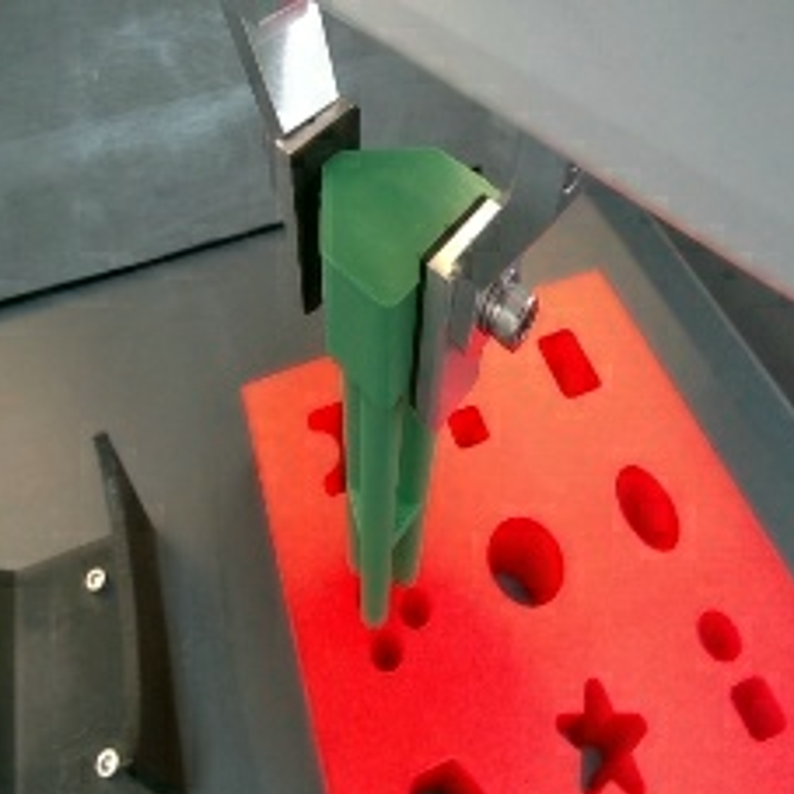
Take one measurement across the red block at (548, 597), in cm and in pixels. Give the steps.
Physical size ≈ 22.9 cm
Edges: (299, 651), (771, 549)
Apparent size = √((771 - 299)² + (651 - 549)²) = 483 px
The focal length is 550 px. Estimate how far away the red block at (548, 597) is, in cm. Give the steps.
Distance = focal length × physical size / apparent size = 550 × 22.9 / 483 = 26.1 cm
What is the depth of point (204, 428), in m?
0.355
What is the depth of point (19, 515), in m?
0.328
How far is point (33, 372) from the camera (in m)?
0.375
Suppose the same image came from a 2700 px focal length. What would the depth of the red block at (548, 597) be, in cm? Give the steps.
Distance = focal length × physical size / apparent size = 2700 × 22.9 / 483 = 128.0 cm
